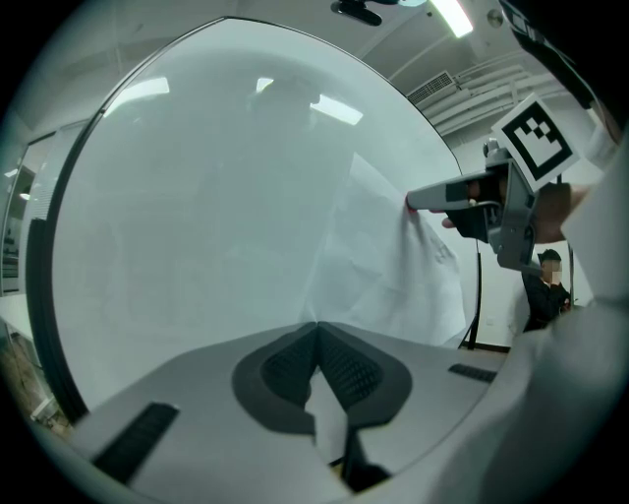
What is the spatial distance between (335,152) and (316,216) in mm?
81

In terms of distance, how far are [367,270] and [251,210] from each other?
114mm

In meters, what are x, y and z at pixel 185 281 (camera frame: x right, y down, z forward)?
(-0.081, 0.018, 0.073)

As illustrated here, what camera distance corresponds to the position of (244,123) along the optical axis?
97 mm

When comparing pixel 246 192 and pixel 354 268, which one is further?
pixel 354 268

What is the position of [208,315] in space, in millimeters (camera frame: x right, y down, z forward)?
(-67, 40, 78)

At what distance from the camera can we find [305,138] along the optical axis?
0.123 m

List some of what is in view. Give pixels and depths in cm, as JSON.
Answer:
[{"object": "paper", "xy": [388, 255], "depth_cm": 14.9}]

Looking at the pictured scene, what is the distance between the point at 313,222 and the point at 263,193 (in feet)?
0.144

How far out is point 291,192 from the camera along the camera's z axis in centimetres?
11.1

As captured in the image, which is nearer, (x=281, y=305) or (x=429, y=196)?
(x=281, y=305)

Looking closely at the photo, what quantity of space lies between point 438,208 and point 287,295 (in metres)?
0.191

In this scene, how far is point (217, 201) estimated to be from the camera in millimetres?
87

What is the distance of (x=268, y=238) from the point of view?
0.330 ft

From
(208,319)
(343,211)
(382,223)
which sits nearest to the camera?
(208,319)

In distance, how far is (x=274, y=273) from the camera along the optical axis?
0.328 feet

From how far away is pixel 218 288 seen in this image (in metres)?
0.083

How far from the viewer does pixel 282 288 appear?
0.101 meters
